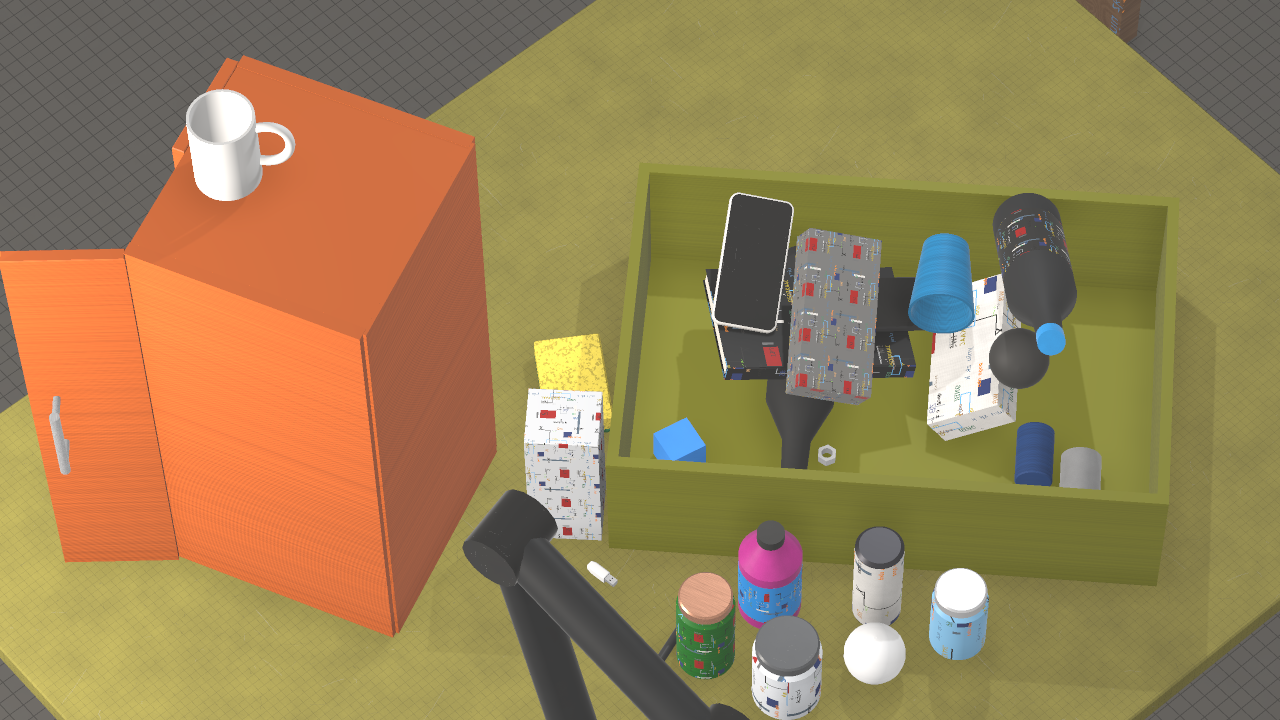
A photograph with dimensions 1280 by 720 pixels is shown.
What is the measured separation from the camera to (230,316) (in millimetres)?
4774

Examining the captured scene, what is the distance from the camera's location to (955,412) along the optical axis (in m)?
5.274

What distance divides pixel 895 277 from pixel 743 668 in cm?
48.8

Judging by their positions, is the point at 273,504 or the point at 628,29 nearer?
the point at 273,504

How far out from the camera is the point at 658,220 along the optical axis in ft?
17.700

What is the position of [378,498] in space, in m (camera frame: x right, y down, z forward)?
(-0.271, 0.144, 4.954)

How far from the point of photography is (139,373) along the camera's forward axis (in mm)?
4933

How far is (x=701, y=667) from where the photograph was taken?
5.128 m

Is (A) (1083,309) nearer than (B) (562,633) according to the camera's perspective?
No

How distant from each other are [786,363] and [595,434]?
0.259m

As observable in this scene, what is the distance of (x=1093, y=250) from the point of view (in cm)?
536.7

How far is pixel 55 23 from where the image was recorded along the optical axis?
22.408 ft

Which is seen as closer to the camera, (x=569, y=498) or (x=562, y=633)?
(x=562, y=633)

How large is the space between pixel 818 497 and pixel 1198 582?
43.9 centimetres

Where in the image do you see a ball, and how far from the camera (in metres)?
(1018, 359), 5.212 metres

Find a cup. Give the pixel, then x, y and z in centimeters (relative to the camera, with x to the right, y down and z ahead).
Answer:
[943,286], at (33.3, -8.1, 524.8)

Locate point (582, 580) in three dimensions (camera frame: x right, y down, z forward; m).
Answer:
(-0.055, 0.209, 4.541)

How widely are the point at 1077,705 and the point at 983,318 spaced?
467mm

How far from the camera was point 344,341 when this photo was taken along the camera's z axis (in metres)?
4.718
